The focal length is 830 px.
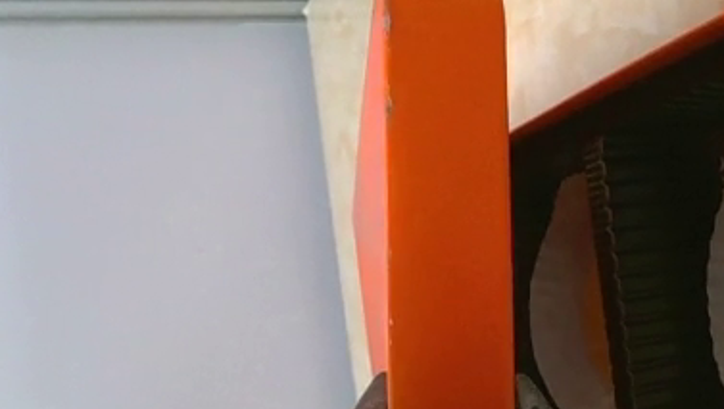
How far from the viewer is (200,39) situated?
2.739ft

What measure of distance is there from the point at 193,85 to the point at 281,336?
251mm

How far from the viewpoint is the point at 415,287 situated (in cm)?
10.4

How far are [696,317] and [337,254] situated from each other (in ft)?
1.970

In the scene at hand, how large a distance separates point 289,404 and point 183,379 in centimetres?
9.8

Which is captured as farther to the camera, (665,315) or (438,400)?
(665,315)

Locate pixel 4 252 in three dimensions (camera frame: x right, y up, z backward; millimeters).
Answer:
(-302, -44, -760)

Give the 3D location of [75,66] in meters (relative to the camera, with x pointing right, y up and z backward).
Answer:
(-0.253, 0.122, -0.805)

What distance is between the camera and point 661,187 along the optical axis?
0.773 ft

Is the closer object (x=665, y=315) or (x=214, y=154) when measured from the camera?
(x=665, y=315)

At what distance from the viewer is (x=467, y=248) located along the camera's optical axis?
104 mm

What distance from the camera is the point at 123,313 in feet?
2.528

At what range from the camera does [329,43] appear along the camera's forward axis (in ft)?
2.416

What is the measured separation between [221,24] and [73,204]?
220mm

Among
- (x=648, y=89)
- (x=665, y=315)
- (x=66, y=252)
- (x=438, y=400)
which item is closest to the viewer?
(x=438, y=400)

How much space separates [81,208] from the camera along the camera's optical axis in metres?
0.781

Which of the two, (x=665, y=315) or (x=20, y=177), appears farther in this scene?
(x=20, y=177)

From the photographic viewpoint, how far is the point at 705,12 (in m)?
0.240

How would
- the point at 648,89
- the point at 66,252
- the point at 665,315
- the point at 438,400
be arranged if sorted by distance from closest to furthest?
the point at 438,400 → the point at 648,89 → the point at 665,315 → the point at 66,252

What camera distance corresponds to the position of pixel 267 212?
32.14 inches

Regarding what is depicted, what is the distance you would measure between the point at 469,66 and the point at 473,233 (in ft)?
0.071

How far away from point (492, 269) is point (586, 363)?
0.185m

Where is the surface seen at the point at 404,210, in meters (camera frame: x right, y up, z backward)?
(0.006, -0.001, -0.105)
